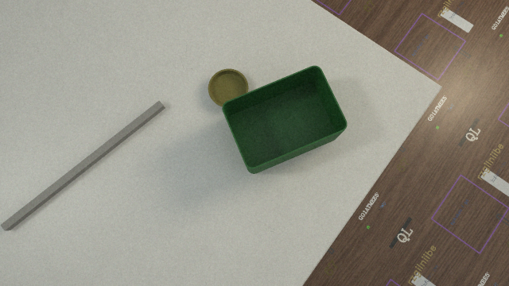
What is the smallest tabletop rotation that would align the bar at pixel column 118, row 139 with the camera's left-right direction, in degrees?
40 deg
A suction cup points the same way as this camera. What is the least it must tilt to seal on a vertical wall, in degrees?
80 deg
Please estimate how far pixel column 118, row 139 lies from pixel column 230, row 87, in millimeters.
168 mm
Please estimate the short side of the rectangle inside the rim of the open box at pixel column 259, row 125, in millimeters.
87 mm
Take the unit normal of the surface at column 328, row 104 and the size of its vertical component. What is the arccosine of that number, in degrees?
89 deg
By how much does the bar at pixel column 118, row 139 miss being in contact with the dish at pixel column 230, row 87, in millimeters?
65 mm
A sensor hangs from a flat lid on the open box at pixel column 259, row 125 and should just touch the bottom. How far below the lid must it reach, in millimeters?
61 mm
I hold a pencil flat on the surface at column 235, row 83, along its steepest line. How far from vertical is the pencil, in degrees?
90 deg
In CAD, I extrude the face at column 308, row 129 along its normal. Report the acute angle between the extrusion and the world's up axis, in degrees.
0 deg
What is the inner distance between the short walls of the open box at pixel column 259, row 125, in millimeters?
130 mm
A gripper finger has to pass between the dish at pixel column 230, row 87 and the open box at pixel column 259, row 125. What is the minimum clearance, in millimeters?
6 mm
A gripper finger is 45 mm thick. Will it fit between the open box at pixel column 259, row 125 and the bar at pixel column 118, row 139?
Yes
